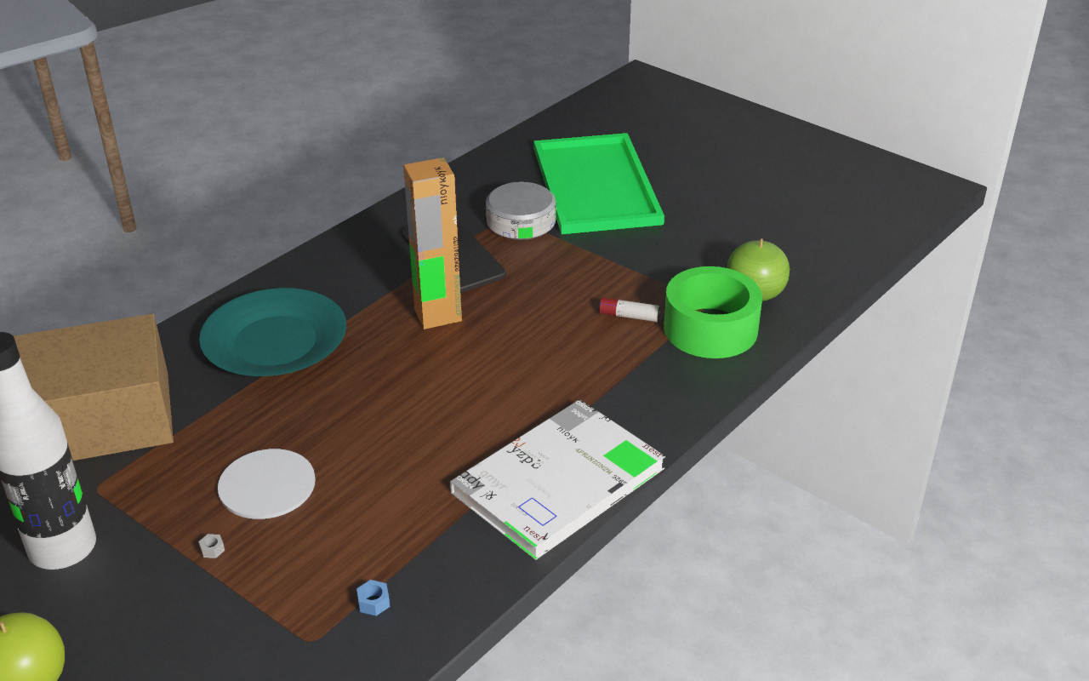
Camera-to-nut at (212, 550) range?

3.8 feet

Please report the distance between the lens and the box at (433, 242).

4.5 feet

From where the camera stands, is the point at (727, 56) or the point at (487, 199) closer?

The point at (487, 199)

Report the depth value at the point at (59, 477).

3.6 feet

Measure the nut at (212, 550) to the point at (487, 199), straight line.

2.0 feet

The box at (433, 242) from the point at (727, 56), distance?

2.2 feet

